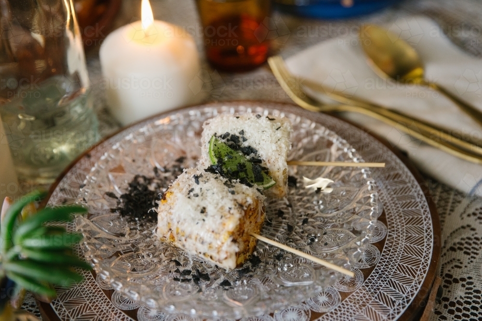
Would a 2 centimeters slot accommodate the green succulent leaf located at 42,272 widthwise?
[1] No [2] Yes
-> [2]
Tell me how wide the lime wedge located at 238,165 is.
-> 1.7 centimeters
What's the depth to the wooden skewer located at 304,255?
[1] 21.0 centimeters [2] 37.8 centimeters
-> [2]
